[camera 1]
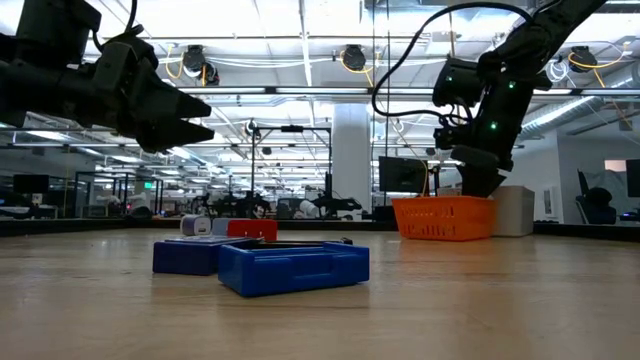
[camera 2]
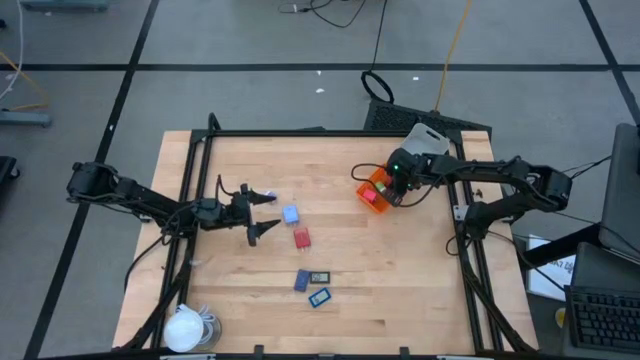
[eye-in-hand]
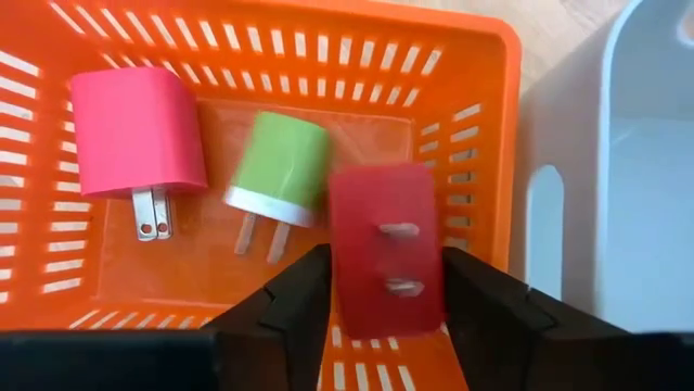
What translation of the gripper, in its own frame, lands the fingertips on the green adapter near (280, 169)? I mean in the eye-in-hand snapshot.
Head 0.033 meters left, 0.024 meters up and 0.014 meters forward.

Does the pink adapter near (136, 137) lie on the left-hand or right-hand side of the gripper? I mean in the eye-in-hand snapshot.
left

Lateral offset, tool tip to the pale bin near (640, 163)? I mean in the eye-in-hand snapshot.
Close to 0.124 meters right.

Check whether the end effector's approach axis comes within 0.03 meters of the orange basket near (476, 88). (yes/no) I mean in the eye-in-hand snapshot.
no

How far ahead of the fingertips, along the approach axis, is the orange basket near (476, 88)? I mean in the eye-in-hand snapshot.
0.017 meters in the pointing direction.

